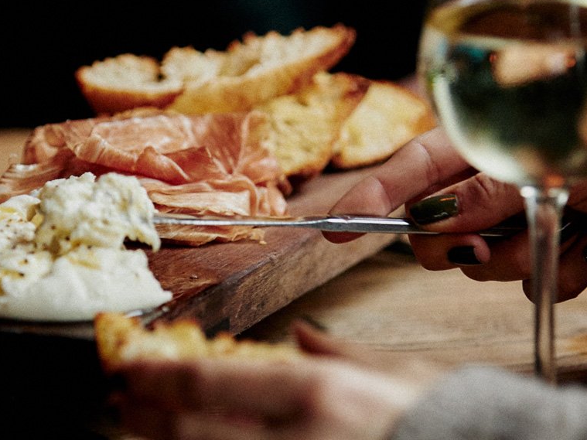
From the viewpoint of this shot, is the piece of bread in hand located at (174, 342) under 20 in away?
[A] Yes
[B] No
[B]
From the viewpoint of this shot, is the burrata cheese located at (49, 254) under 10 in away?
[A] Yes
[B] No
[B]
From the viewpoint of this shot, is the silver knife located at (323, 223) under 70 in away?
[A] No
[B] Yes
[B]
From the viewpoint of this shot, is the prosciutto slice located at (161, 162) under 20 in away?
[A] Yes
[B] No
[B]
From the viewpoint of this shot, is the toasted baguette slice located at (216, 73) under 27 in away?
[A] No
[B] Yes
[A]
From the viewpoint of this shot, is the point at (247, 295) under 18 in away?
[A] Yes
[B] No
[B]
